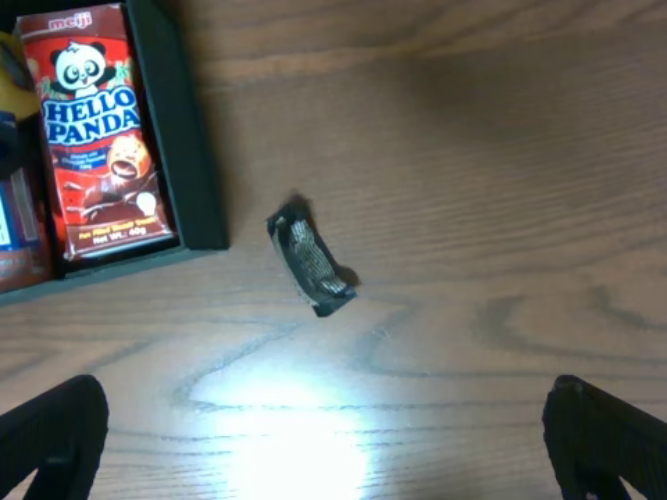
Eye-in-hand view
**Question:** distance point 548,431 and point 213,95
Answer in cm.
**Answer:** 31.9 cm

**Question:** Looking at this photo, what's the depth of point 213,95, in cm?
**Answer:** It's about 33.9 cm away.

**Question:** Kindly provide the distance between point 569,352 and point 29,321. Answer in cm.
**Answer:** I get 40.7 cm.

**Question:** Depth to point 29,321, please. Answer in cm.
**Answer:** Approximately 34.7 cm.

**Question:** What distance is point 491,129 from the camera at, in cm?
**Answer:** The camera is 32.5 cm from point 491,129.

